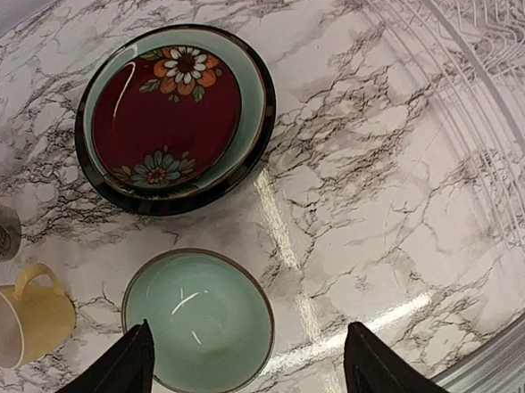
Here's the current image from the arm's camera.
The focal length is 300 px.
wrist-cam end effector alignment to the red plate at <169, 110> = Left 7.9 centimeters, then up 3.4 centimeters
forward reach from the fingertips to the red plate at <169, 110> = 23.6 centimeters
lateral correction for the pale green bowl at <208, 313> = Left
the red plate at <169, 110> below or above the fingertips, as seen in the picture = Above
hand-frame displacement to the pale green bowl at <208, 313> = Left 3.5 centimeters, then down 12.6 centimeters, then forward 12.2 centimeters
